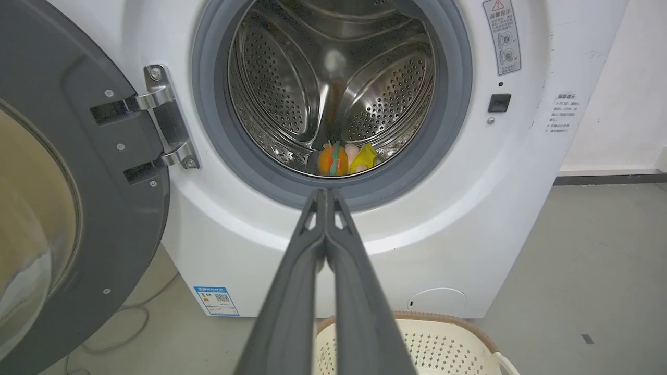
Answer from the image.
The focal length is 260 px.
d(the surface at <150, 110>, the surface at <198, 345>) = 519 millimeters
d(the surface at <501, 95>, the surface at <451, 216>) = 182 millimeters
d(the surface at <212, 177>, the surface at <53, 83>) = 202 millimeters
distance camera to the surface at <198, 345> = 558 millimeters
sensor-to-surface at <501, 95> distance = 297 millimeters
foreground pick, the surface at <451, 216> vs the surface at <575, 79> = The surface at <575, 79>
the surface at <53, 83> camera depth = 225 millimeters
